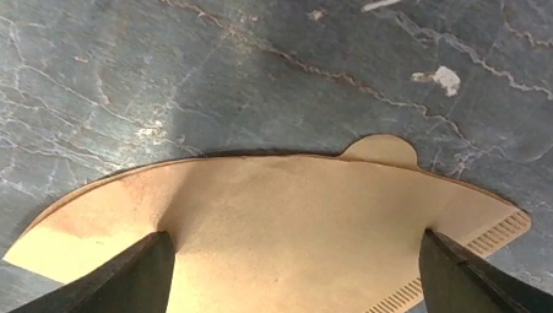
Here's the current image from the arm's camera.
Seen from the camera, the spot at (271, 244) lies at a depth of 15.8 centimeters.
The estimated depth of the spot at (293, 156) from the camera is 13.4 centimeters.
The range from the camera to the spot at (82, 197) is 15.2 centimeters.
